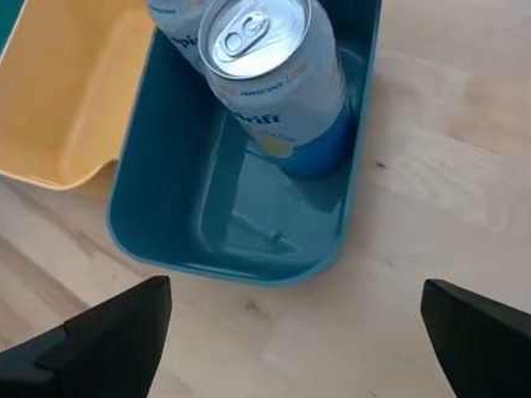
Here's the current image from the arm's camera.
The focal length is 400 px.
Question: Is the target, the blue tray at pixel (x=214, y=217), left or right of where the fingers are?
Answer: Left

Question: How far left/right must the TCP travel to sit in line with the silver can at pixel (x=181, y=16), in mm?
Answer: Left: 52mm

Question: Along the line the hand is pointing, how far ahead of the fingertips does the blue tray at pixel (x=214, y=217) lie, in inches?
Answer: 7.3in

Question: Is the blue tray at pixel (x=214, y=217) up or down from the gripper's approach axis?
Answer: Down

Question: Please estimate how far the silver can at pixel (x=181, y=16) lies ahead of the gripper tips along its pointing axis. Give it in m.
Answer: 0.137m

